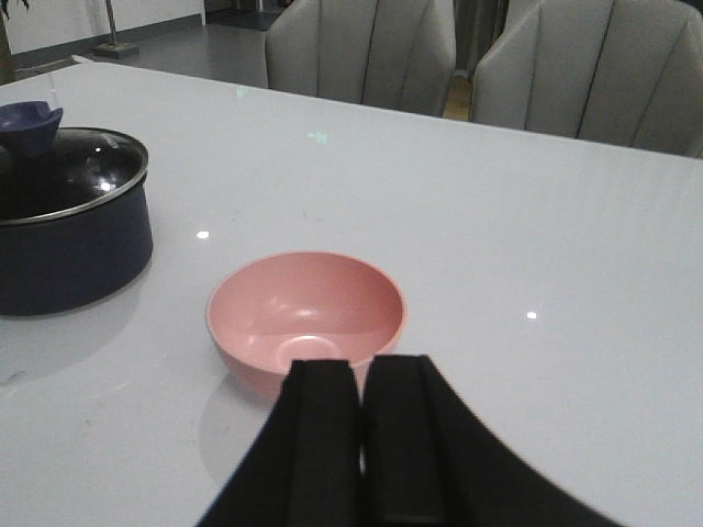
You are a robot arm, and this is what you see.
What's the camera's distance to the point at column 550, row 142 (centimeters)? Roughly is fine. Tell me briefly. Approximately 80 centimetres.
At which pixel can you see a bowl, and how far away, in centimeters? column 302, row 307, 42 centimetres
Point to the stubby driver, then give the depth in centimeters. No stubby driver in view, so I can't say.
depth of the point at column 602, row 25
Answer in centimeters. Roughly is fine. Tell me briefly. About 114 centimetres from the camera.
